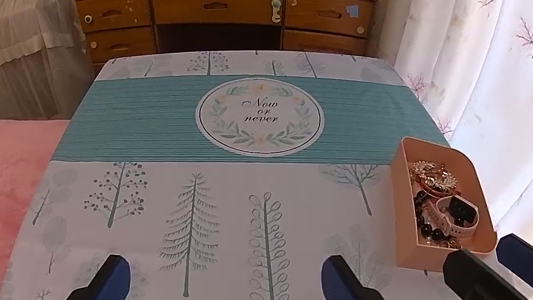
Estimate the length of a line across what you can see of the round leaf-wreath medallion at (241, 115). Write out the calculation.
Actual size ≈ 20.7 cm
Endpoints: (196, 113), (324, 120)
Apparent size = √((324 - 196)² + (120 - 113)²) = 128 px
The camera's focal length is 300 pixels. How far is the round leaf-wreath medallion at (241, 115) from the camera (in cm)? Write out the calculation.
Distance = focal length × actual size / apparent size = 300 × 20.7 / 128 = 48.5 cm
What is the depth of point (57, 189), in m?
0.373
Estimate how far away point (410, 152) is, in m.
0.369
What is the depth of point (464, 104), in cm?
52.3
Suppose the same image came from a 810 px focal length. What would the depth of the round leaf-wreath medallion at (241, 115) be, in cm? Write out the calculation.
Distance = focal length × actual size / apparent size = 810 × 20.7 / 128 = 131.0 cm
